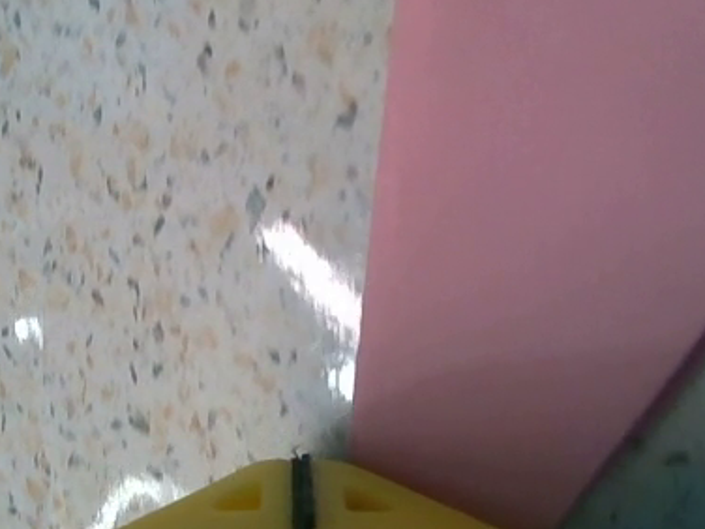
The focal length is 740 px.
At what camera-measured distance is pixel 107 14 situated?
0.351 ft

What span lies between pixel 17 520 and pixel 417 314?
0.09 m

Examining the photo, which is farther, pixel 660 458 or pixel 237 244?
pixel 237 244

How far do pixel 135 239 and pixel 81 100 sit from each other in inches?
0.96

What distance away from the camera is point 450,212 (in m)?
0.08

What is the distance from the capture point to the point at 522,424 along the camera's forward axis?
0.08m

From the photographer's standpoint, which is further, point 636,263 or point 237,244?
point 237,244

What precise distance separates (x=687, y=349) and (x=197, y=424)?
2.60 inches

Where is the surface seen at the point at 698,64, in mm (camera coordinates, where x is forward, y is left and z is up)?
(69, -32, 19)

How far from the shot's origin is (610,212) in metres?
0.07

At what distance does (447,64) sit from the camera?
0.08 metres

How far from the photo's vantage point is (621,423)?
0.08 metres

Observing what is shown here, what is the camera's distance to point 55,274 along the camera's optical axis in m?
0.12

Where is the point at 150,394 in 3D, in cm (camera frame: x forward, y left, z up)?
(11.1, 3.1, -2.0)

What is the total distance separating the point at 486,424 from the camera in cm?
8.4

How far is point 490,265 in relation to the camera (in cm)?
8.2

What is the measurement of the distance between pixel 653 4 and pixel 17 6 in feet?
0.32

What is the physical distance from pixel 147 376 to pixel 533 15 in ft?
0.24

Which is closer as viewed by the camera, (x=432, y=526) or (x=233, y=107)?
(x=432, y=526)

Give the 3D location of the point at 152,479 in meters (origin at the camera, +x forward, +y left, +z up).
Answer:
(0.113, 0.031, -0.033)
